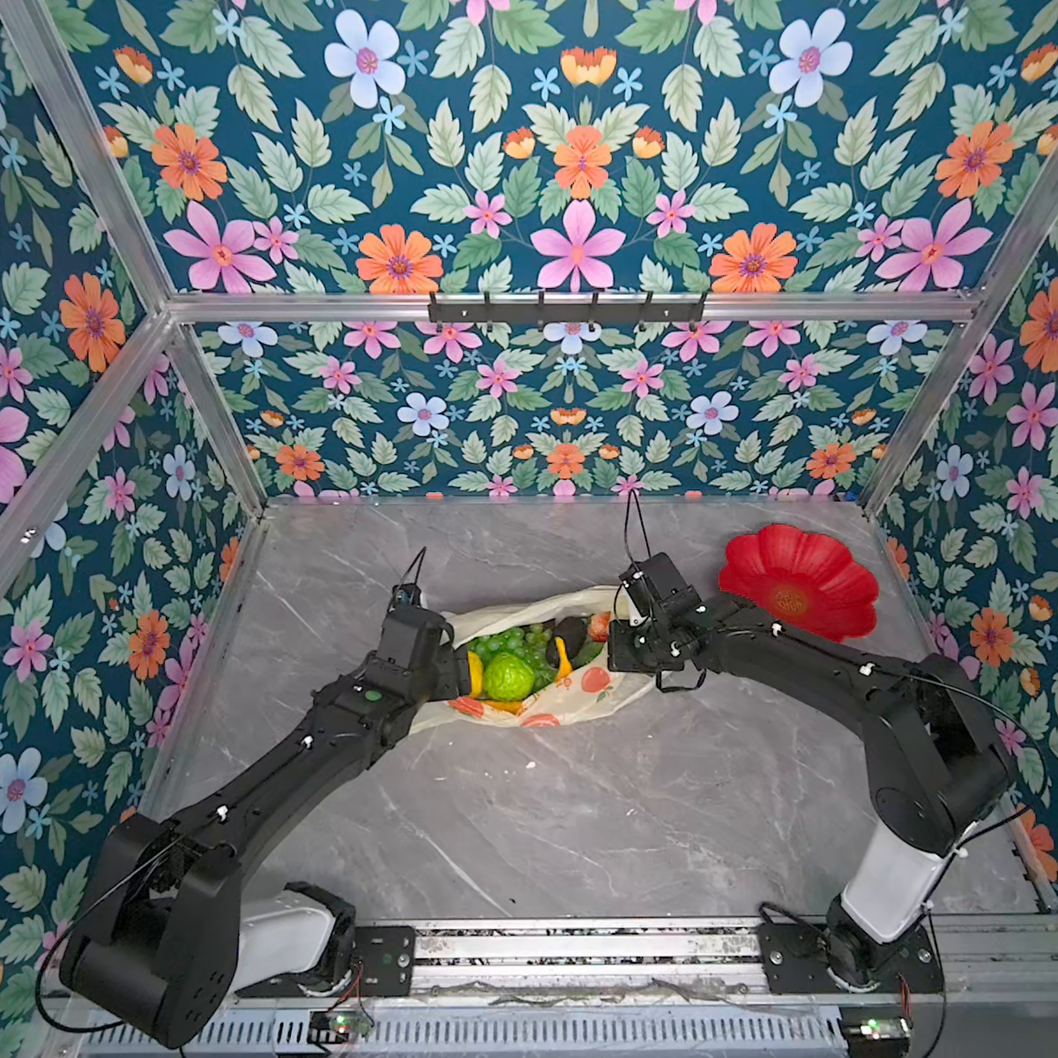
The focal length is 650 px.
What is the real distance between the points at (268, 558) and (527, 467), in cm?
50.0
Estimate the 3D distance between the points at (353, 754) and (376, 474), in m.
0.740
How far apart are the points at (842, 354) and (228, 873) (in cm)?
106.9
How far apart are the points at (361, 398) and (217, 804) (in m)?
0.767
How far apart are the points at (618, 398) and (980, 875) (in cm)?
84.6
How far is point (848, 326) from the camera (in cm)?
99.5
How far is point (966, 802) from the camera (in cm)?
48.6
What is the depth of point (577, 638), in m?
0.998
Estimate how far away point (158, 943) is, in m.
0.411
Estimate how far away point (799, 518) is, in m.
1.214
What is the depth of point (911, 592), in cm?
115.3
